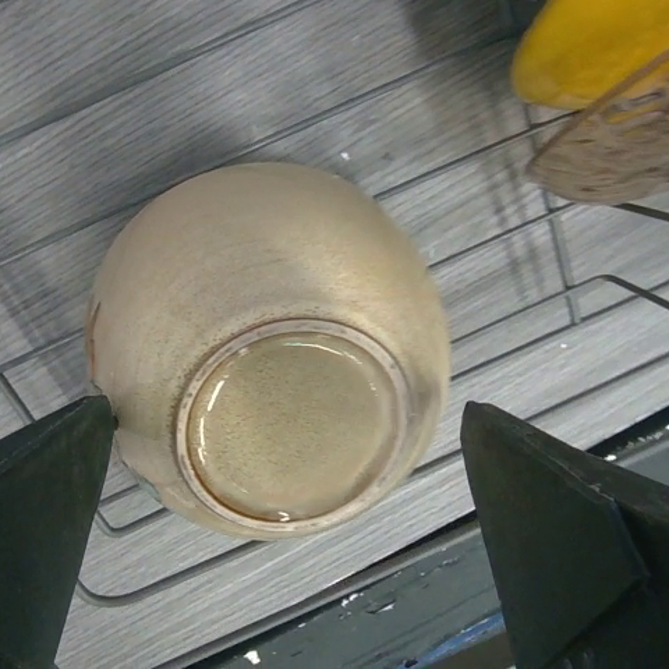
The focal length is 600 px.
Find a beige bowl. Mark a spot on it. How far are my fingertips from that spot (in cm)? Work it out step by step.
Where the fingertips would meet: at (282, 410), depth ~ 14.9 cm
Beige bowl: at (268, 321), depth ~ 13.7 cm
Forward = object depth - fingertip depth = 13.7 - 14.9 = -1.2 cm
Right of the fingertips ~ -0.3 cm
Down from the fingertips ~ -2.2 cm
Distance = sqrt(forward**2 + right**2 + down**2) = sqrt((-1.2)**2 + (-0.3)**2 + (-2.2)**2) = 2.5 cm
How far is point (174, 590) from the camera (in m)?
0.27
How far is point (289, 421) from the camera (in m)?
0.15
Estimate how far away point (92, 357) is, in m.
0.16
